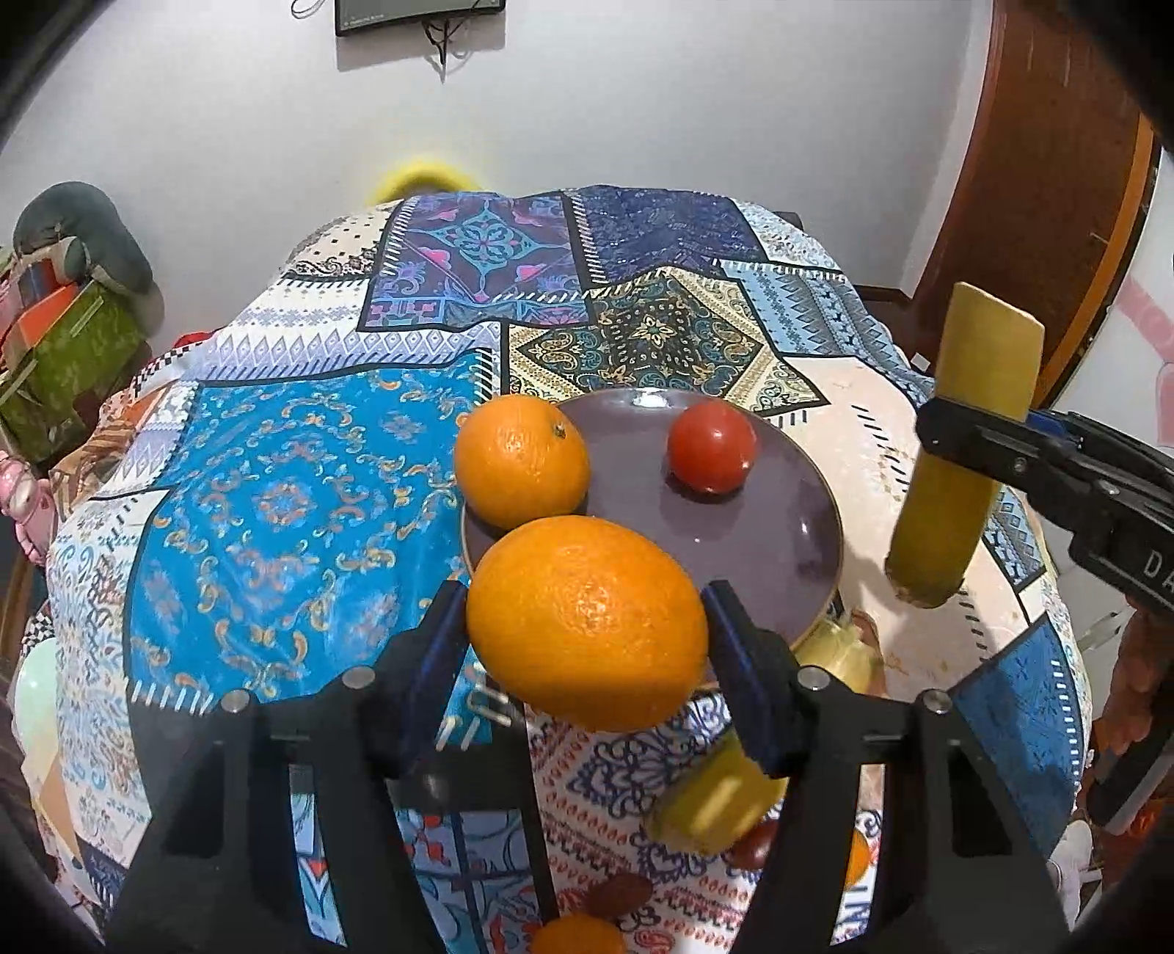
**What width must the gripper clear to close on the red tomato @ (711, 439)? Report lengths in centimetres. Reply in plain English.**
The red tomato @ (711, 439) has a width of 4.7cm.

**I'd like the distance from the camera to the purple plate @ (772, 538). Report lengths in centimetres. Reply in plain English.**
The range from the camera to the purple plate @ (772, 538) is 22.4cm.

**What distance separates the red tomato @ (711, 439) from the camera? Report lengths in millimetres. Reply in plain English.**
The estimated depth of the red tomato @ (711, 439) from the camera is 223mm.

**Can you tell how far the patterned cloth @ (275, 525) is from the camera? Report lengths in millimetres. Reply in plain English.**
From the lens, the patterned cloth @ (275, 525) is about 200mm away.

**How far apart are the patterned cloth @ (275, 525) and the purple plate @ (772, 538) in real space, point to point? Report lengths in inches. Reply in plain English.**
The real-world distance between the patterned cloth @ (275, 525) and the purple plate @ (772, 538) is approximately 10.5in.

